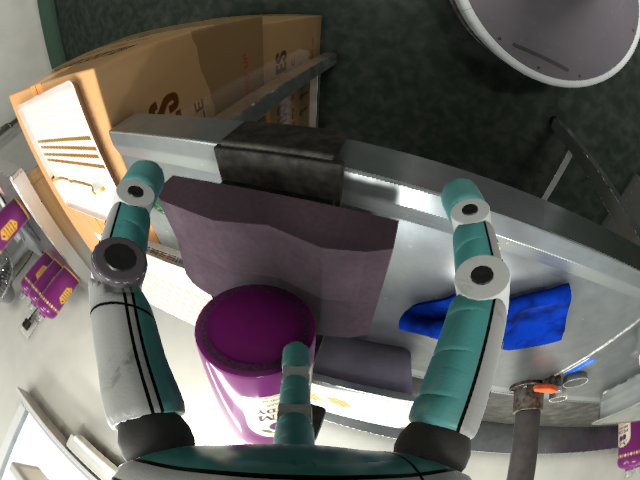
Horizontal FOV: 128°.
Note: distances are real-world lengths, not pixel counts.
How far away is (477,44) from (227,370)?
963mm

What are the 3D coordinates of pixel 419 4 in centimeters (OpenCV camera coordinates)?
(29.0, -68.5, 59.7)

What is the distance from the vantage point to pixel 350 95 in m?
0.89

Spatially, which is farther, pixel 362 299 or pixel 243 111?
pixel 243 111

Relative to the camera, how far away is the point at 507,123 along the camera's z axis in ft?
2.47

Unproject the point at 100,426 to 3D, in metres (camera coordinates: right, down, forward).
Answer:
(-0.630, 0.535, 0.521)

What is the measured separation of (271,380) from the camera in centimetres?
15.0

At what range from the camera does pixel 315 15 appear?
69.1 cm

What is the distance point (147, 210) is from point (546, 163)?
1.15 metres

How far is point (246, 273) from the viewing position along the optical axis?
0.691ft

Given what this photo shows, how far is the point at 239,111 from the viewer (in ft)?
1.37

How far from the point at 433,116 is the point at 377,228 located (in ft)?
2.84

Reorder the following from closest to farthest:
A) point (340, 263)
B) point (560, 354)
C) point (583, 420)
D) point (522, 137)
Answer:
point (340, 263) → point (560, 354) → point (583, 420) → point (522, 137)

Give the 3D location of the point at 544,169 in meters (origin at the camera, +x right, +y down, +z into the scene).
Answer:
(0.819, -0.257, 0.795)

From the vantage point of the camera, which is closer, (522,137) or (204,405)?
(204,405)

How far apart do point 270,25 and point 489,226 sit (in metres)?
0.64

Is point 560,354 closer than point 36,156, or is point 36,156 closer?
point 560,354

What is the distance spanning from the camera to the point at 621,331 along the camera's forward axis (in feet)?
0.67

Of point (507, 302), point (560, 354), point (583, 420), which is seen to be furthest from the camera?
point (583, 420)

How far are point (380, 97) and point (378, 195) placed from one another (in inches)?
31.99

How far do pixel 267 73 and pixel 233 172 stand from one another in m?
0.47

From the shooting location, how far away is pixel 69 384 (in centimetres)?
57.7

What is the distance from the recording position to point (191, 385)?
66.0cm
